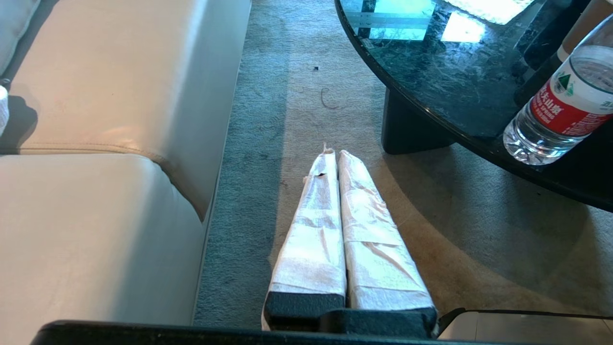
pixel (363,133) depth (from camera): 95.4 cm
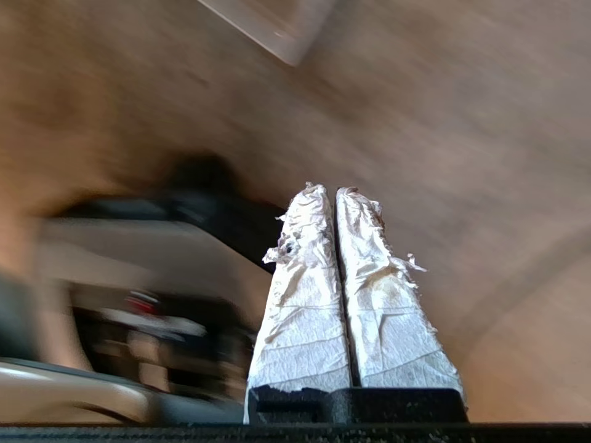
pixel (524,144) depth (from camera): 51.1 cm
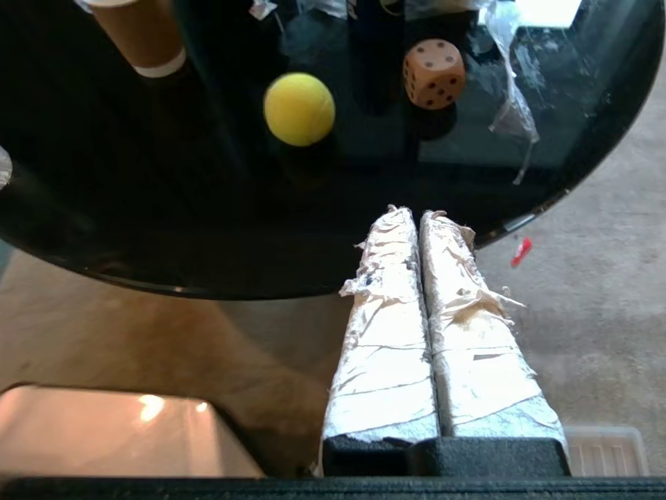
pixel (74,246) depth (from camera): 42.2 cm
